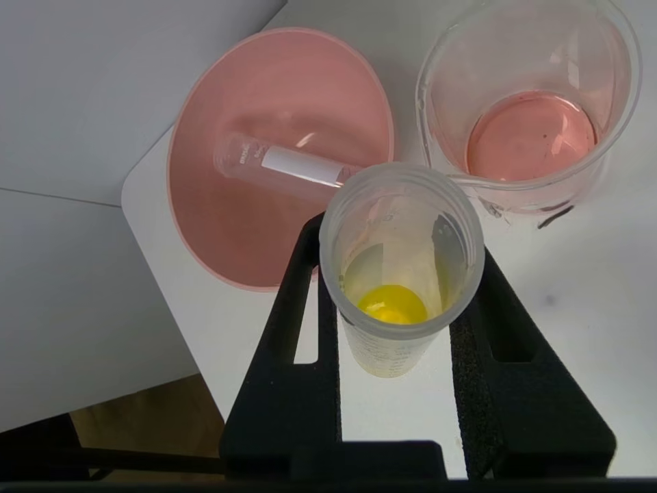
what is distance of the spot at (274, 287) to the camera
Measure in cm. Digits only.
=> 24.7
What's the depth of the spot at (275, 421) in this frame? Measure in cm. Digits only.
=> 7.0
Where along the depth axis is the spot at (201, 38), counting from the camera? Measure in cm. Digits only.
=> 33.0
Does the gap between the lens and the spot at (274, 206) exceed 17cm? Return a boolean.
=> true
